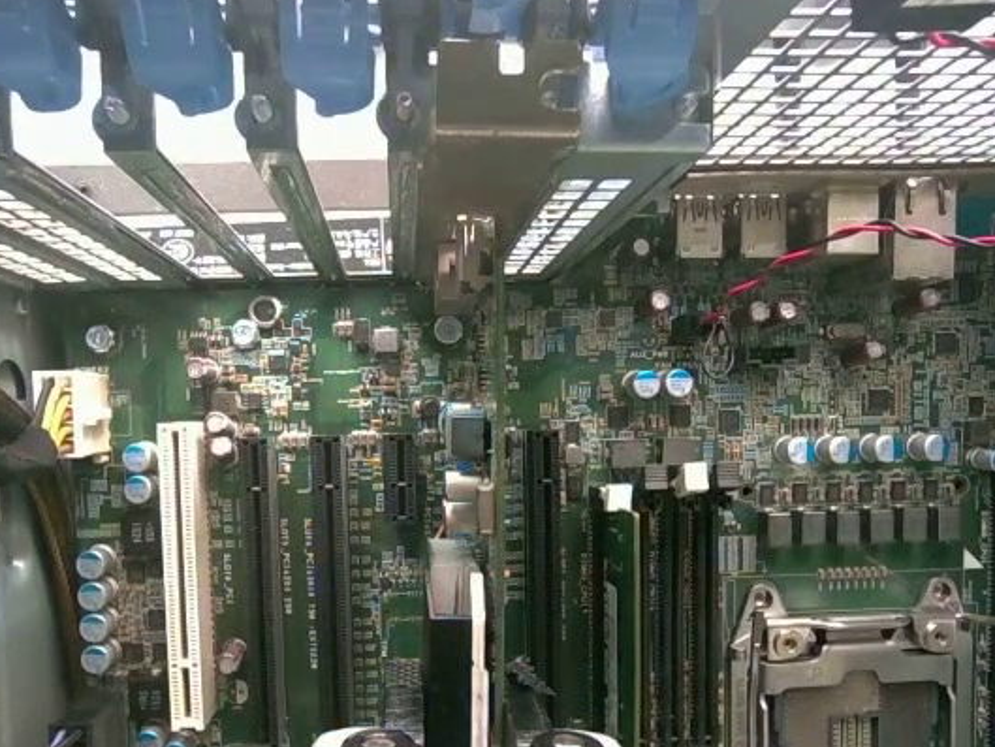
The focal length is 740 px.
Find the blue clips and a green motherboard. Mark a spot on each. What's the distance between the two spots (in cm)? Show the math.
Blue clips: pixel (333, 42), depth ≈ 9.5 cm
Green motherboard: pixel (373, 371), depth ≈ 21.6 cm
Gap across the image ≈ 2.9 cm
Depth gap = 21.6 - 9.5 = 12.1 cm
Straight-line distance = sqrt(gap across the image^2 + depth gap^2) = sqrt(2.9^2 + 12.1^2) = 12.4 cm
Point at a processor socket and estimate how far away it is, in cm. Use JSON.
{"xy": [860, 710], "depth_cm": 22.3}
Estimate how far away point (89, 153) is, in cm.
11.4
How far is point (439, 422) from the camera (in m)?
0.22
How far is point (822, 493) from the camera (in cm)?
22.1
